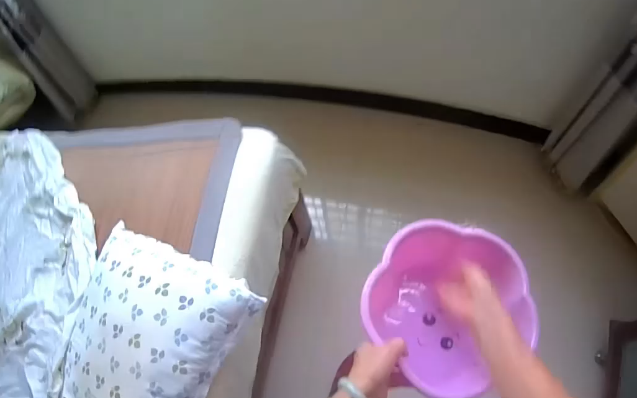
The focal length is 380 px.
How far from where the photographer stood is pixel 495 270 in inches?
20.86

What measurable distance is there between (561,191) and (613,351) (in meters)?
0.708

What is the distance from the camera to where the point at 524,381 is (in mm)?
339

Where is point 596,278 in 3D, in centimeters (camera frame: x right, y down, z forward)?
(116.2, 30.1, 126.5)

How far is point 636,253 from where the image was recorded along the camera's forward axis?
1120 mm

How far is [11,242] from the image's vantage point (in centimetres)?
93.7

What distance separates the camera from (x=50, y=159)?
1046mm

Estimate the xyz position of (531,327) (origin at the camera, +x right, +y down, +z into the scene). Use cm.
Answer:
(31.0, 18.1, 47.0)

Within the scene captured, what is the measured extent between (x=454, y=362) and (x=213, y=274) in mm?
454

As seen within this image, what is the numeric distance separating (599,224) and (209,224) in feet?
4.801

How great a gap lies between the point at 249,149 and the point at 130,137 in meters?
0.418

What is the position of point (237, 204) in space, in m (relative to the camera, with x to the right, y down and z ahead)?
(-0.183, 0.011, 0.856)

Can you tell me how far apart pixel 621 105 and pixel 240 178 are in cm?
120.6

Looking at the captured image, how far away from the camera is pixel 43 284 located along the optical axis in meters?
0.831

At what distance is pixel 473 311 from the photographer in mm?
449

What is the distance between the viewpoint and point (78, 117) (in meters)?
1.698

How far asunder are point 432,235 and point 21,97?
201.4cm

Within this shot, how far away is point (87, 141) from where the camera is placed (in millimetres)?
1056
